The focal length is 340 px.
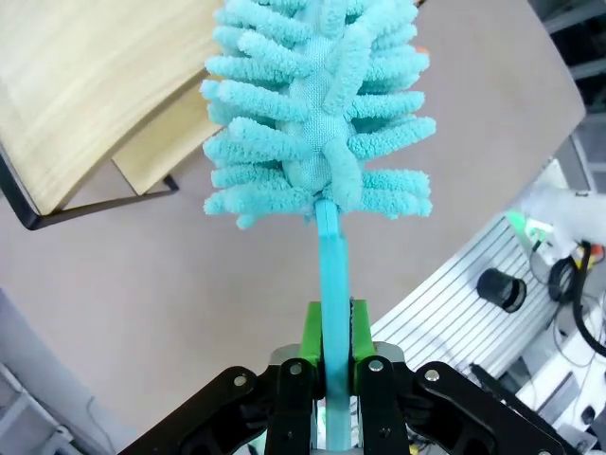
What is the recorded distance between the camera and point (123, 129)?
153 mm

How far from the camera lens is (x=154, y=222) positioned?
0.490 m

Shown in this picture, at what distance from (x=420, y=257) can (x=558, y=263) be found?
0.553 m

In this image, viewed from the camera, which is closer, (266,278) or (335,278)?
(335,278)

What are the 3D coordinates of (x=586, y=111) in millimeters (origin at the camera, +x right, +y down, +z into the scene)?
(1649, -708, 1433)

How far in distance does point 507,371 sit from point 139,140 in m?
1.007

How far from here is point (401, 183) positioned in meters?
0.116

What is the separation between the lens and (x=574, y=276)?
0.779m

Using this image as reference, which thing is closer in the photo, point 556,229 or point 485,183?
point 485,183

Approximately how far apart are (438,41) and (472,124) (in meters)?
0.161

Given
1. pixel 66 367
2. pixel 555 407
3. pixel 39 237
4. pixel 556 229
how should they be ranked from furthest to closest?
1. pixel 555 407
2. pixel 556 229
3. pixel 66 367
4. pixel 39 237

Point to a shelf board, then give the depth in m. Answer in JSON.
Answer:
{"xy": [75, 84], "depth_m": 0.144}

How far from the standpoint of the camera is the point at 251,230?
514 millimetres

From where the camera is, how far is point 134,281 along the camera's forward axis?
0.499 metres

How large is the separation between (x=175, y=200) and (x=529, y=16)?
31.59 inches

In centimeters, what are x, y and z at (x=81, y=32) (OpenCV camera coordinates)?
(-12.4, -11.1, 13.9)

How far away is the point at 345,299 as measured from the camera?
11.3 centimetres

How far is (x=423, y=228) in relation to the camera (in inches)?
21.84
